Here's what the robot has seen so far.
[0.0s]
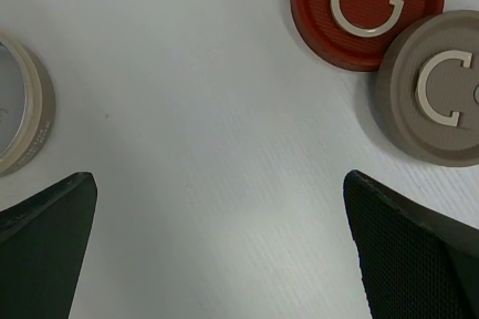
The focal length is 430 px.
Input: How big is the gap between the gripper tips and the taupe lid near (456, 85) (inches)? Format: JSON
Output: {"result_in": 9.7}
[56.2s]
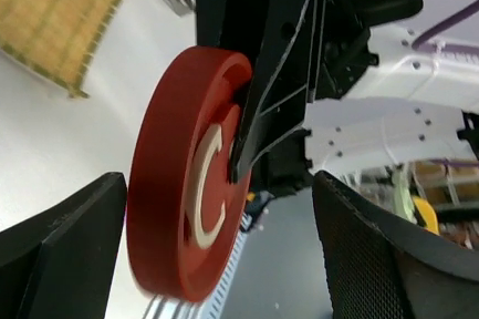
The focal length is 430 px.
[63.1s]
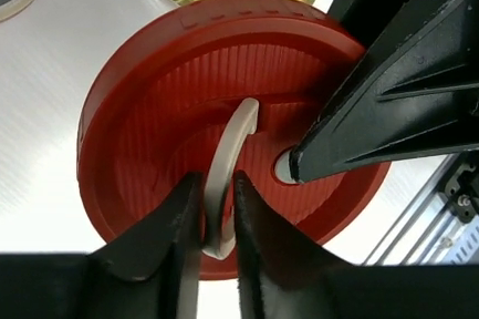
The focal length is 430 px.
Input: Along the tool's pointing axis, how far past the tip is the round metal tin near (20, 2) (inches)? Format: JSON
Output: {"result_in": 5.5}
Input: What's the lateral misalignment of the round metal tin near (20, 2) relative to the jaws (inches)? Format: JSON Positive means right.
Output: {"right_in": -4.6}
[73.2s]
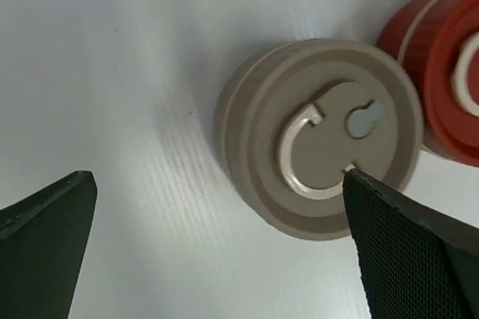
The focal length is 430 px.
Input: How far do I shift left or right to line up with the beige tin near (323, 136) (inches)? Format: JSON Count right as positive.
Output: {"right_in": 2.3}
